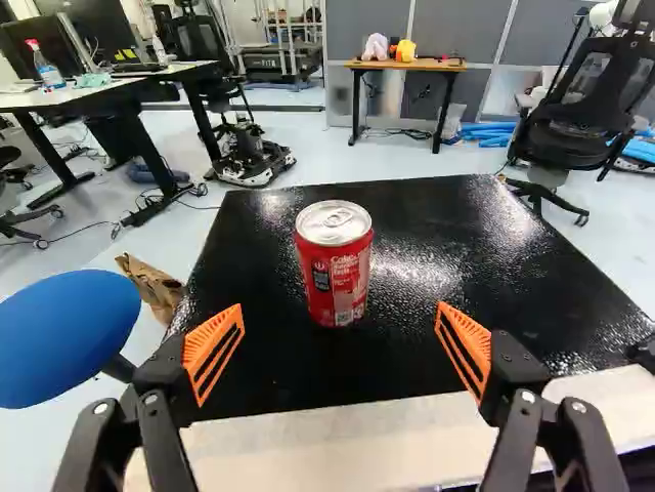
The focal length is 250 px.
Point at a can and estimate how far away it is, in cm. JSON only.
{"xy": [335, 268], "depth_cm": 17.4}
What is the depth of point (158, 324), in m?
1.15
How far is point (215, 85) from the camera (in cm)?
207.5
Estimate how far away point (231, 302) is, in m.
0.25
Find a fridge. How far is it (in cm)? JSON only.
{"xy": [416, 231], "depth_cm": 32.7}
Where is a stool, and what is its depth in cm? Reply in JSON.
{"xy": [61, 339], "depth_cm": 44.8}
